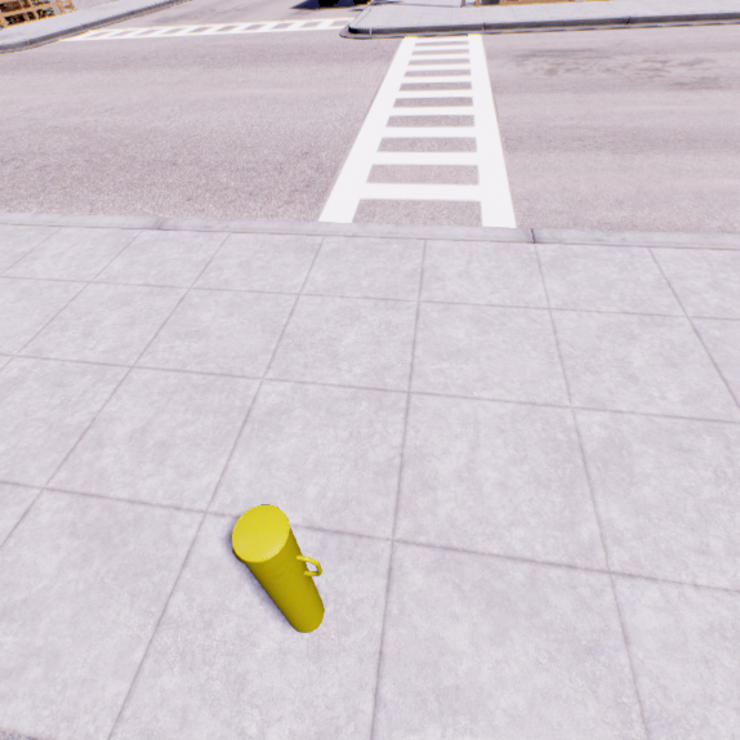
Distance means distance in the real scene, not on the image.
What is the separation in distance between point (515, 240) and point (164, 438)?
4401 mm

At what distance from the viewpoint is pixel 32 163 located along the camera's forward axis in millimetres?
8383

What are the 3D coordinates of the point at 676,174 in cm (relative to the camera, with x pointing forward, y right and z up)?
(676, 488, 312)

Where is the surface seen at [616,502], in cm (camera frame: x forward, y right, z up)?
(282, 164, -88)

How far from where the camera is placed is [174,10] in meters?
26.0

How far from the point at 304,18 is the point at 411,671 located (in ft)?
88.6

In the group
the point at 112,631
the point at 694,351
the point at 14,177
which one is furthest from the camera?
the point at 14,177

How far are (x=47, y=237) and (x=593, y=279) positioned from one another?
23.2ft

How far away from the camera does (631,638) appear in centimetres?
230

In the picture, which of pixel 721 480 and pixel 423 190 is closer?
pixel 721 480

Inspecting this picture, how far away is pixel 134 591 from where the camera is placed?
250cm

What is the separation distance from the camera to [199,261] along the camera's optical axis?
5050 mm

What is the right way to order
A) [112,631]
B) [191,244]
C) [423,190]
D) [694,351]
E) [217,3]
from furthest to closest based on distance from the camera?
[217,3] > [423,190] > [191,244] > [694,351] > [112,631]

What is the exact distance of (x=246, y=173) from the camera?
7.53 meters

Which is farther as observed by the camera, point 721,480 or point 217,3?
point 217,3

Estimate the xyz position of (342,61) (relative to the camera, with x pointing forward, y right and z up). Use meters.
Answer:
(13.57, -0.94, 10.22)

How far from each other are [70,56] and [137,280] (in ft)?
64.5

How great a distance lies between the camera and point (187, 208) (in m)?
6.65

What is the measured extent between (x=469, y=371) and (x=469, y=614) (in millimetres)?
1897

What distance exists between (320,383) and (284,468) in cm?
86

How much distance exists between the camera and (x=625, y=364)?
12.0 ft

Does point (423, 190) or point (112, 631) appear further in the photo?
point (423, 190)

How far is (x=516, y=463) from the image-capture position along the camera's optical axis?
3035 millimetres
